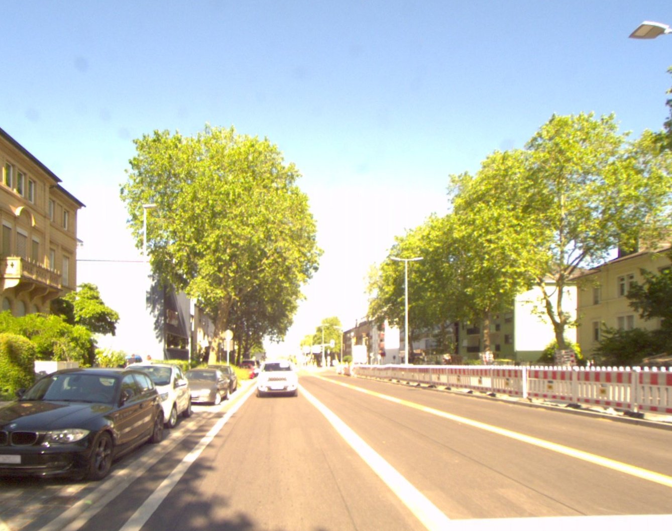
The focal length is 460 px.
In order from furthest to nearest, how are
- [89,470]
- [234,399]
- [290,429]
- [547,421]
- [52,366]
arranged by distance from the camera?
1. [234,399]
2. [52,366]
3. [547,421]
4. [290,429]
5. [89,470]

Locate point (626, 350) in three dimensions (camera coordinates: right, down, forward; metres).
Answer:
(20.51, 6.41, 35.39)

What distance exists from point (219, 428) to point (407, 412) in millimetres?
6194

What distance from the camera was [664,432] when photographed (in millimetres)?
9474

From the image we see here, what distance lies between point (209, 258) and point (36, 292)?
12520 millimetres

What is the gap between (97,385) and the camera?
6388 mm

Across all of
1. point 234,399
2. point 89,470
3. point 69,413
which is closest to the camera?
point 89,470

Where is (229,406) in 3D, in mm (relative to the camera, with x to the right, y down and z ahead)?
(-4028, 5190, 16079)

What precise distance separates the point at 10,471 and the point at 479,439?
26.7 feet

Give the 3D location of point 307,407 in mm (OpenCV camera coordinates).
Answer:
(-1086, 5009, 15659)

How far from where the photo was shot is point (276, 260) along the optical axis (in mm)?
40784

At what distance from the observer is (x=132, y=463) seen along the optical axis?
6473mm

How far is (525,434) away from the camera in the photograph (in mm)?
9743

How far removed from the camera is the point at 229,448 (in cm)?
810

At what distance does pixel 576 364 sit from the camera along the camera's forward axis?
35.6 m

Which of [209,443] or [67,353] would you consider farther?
[67,353]

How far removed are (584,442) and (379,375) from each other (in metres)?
27.0

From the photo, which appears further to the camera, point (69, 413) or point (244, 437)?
point (244, 437)

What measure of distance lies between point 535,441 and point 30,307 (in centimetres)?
2405

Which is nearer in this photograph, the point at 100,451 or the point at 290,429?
the point at 100,451

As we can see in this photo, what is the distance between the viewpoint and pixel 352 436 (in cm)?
947

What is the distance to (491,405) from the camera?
51.9ft

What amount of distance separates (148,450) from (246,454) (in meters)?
1.79
